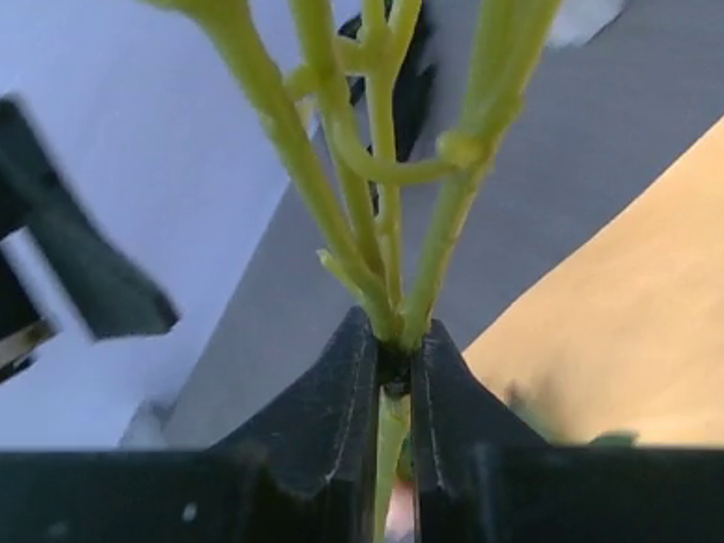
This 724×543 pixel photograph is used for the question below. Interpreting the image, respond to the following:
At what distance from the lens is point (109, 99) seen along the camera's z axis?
722mm

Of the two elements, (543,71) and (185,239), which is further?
(185,239)

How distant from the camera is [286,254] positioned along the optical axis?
722mm

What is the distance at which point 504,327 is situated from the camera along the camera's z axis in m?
0.47

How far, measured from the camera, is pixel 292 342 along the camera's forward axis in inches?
26.27

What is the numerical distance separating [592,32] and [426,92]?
168 millimetres

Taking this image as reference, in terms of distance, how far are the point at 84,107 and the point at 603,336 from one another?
543mm

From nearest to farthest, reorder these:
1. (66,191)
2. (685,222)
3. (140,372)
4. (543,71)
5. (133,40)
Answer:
(66,191) < (685,222) < (543,71) < (133,40) < (140,372)

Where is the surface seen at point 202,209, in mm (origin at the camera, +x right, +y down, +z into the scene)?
(-174, -68, 814)

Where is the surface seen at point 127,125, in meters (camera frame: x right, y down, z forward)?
(-0.234, -0.146, 0.741)

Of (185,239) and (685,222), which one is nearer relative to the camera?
(685,222)

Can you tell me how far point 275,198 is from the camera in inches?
30.84

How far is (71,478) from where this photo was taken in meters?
0.04

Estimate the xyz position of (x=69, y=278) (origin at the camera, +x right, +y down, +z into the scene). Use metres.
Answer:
(-0.107, 0.002, 0.276)

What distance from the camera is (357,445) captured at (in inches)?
3.40

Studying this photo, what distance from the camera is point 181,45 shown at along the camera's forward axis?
2.401ft

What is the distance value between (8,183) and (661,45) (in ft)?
1.23

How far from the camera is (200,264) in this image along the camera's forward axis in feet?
2.75

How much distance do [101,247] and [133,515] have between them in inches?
9.47

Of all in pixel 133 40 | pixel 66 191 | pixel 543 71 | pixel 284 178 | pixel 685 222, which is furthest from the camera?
pixel 284 178

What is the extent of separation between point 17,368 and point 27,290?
0.03 metres

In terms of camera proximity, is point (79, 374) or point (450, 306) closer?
point (450, 306)

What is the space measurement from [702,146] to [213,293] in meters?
0.60
